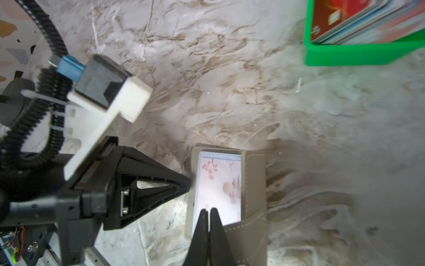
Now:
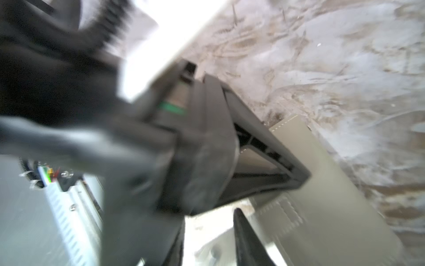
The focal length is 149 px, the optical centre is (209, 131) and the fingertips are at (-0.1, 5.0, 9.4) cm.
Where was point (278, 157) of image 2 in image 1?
[163, 179]
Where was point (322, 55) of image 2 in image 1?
[211, 99]
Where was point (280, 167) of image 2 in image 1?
[170, 184]
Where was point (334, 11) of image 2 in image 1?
[212, 70]
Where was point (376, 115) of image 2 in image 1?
[248, 134]
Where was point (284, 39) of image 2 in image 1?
[187, 93]
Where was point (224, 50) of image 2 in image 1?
[151, 107]
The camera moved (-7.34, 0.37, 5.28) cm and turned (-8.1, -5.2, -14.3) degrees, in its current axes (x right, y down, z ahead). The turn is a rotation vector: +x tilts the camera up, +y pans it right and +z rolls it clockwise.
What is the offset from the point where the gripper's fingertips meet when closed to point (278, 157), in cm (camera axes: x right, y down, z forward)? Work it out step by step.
Same point in image 1: (163, 179)
Lens distortion: small
With the camera's turn undone = (163, 179) rotated by (8.1, 5.2, 14.3) degrees = (171, 146)
Disparity in x = 171 - 278 = -107 px
Pixels from centre = 171 - 209 = -38 px
Depth = (focal length * move right - pixels from centre * move ahead) / disparity = (149 * (-7.34) - (-38) * 5.28) / (-107) = (-1093.66 - (-200.64)) / (-107) = -893.02 / (-107) = 8.3 cm
Right of the camera ~ 3.8 cm
Down from the camera ~ 1.3 cm
Offset = (right, down, depth) - fingertips = (3.8, 1.3, 8.3) - (-0.1, 5.0, 9.4) = (3.9, -3.7, -1.1) cm
Between the fingers? no
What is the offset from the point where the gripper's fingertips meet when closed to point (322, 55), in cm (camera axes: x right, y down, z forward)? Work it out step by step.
Same point in image 1: (211, 99)
Lens distortion: small
With the camera's turn undone = (211, 99) rotated by (8.1, 5.2, 14.3) degrees = (236, 79)
Disparity in x = 236 - 322 = -86 px
Pixels from centre = 236 - 209 = 27 px
Depth = (focal length * move right - pixels from centre * move ahead) / disparity = (149 * (-7.34) - 27 * 5.28) / (-86) = (-1093.66 - 142.56) / (-86) = -1236.22 / (-86) = 14.4 cm
Right of the camera ~ 11.0 cm
Down from the camera ~ -6.9 cm
Offset = (right, down, depth) - fingertips = (11.0, -6.9, 14.4) - (-0.1, 5.0, 9.4) = (11.1, -11.9, 5.0) cm
Between the fingers? no
